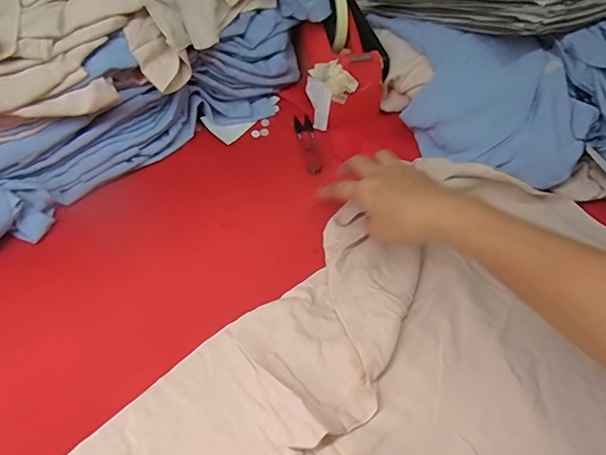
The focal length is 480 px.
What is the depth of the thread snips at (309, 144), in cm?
59.9
